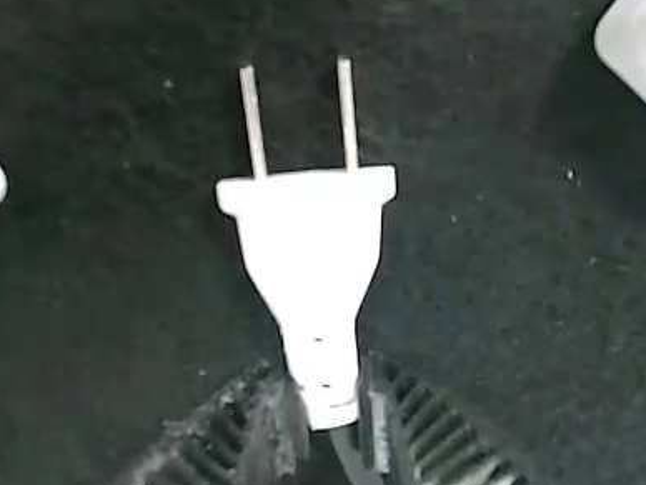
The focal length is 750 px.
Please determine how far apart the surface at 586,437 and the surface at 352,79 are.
74 millimetres.
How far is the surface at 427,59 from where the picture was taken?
105 millimetres.
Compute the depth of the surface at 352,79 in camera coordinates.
105 millimetres.
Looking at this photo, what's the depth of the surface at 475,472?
94 millimetres.
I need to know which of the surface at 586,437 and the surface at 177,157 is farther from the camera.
The surface at 586,437.
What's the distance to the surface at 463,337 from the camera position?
119 millimetres.
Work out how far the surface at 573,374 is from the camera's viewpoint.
123 millimetres.
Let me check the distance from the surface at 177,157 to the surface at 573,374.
72 millimetres.
